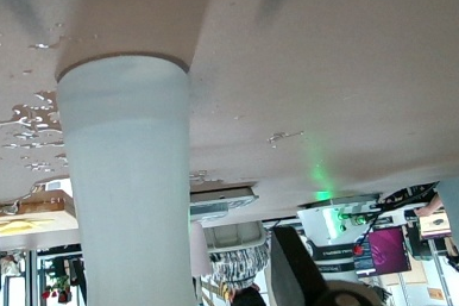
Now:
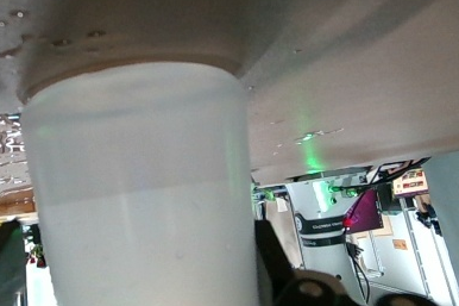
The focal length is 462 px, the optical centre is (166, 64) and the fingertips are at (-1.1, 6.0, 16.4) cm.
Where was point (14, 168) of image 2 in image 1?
[47, 151]
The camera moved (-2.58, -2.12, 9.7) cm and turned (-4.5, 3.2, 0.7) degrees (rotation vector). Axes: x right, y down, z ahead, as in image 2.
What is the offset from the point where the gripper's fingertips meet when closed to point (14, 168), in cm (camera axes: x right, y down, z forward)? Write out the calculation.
Match in image 1: (47, 151)
Lens distortion: small
Corrected for the turn = (47, 151) rotated by (4.5, -3.2, -0.7) degrees = (21, 117)
Disparity in y = 117 − 168 = -51 px
Pixels from centre = 117 − 64 = 53 px
Depth = (focal length × move down − pixels from centre × move ahead) / disparity = (462 × (-2.12) − 53 × 9.7) / (-51) = (-979.44 − 514.1) / (-51) = -1493.54 / (-51) = 29.3 cm
Right of the camera = (x − centre x) × depth / focal length = (14 − 166) × 29.3 / 462 = -9.6 cm
Down from the camera = (y − centre y) × depth / focal length = (168 − 64) × 29.3 / 462 = 6.6 cm
Offset = (right, down, depth) − fingertips = (-9.6, 6.6, 29.3) − (-1.1, 6.0, 16.4) = (-8.5, 0.6, 12.9) cm
Between the fingers? no
